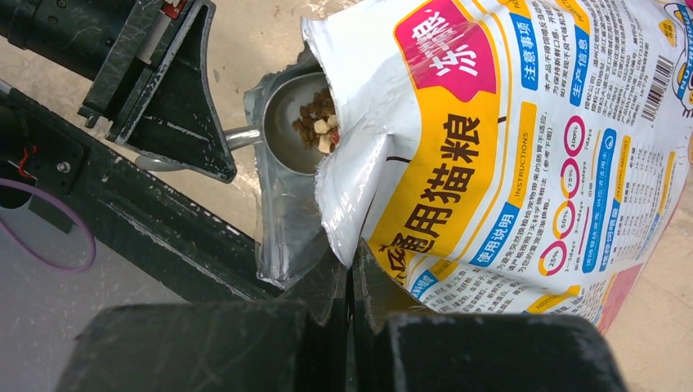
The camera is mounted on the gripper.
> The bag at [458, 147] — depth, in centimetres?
14.8
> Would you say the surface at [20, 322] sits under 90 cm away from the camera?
yes
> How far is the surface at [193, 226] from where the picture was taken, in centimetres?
42.0
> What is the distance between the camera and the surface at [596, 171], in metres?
0.189
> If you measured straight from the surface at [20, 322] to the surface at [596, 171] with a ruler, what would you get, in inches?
26.8
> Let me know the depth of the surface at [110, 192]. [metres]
0.433
